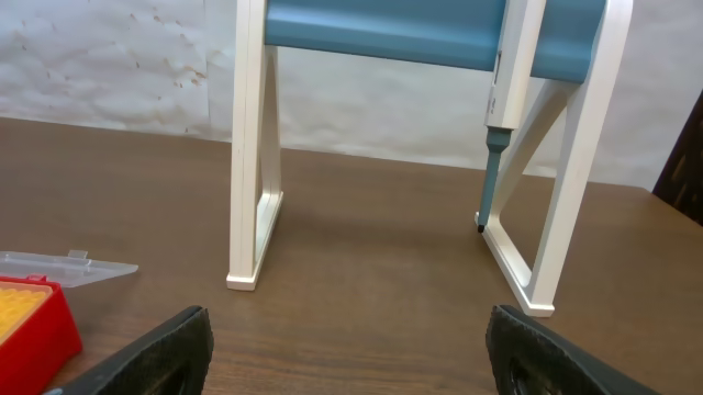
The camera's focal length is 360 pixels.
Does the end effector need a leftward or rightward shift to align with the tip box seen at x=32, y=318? Left.
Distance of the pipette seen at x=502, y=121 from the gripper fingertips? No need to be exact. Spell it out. Two hundred twenty-two millimetres.
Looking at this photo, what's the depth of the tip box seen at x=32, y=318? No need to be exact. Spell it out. Two hundred twenty-three millimetres.
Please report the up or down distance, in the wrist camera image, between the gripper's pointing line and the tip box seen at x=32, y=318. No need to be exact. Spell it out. Ninety-seven millimetres down.
